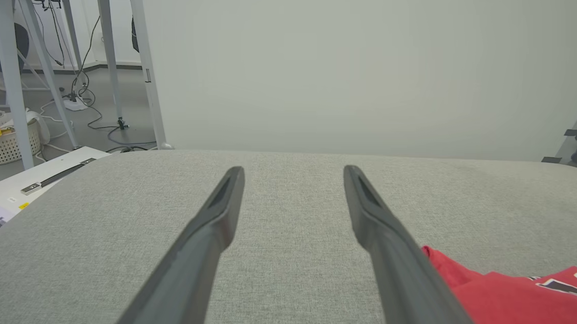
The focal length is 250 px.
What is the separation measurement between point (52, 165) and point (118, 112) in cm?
72.8

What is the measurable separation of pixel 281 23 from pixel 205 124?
0.307 meters

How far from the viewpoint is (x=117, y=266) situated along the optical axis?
0.729ft

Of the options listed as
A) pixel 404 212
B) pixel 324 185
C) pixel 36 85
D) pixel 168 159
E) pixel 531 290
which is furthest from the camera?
pixel 36 85

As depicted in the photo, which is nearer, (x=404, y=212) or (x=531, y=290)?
(x=531, y=290)

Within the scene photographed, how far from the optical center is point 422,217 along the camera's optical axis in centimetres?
30.5

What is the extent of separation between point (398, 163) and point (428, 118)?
0.271 meters

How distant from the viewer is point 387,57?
21.89 inches

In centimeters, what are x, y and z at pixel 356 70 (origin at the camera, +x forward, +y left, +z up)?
(57.1, -15.5, 21.0)

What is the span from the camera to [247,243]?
0.254m

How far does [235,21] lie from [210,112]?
0.221m

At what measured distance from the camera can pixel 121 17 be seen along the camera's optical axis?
6.753 feet

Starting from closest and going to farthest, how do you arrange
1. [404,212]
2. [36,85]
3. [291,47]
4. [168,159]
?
[404,212]
[168,159]
[291,47]
[36,85]

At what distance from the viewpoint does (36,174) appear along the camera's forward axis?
0.613m

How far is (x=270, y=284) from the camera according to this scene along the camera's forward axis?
0.715 ft

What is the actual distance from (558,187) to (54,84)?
5.018ft

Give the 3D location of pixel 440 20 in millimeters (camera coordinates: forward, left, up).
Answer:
(517, -321, 299)

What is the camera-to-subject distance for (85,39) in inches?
81.08

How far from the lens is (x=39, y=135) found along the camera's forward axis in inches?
38.81

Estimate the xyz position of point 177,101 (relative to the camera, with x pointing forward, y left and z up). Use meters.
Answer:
(0.617, 0.279, 0.151)

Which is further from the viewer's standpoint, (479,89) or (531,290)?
(479,89)

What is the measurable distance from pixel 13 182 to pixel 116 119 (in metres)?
0.863

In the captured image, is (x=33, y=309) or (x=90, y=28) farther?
(x=90, y=28)
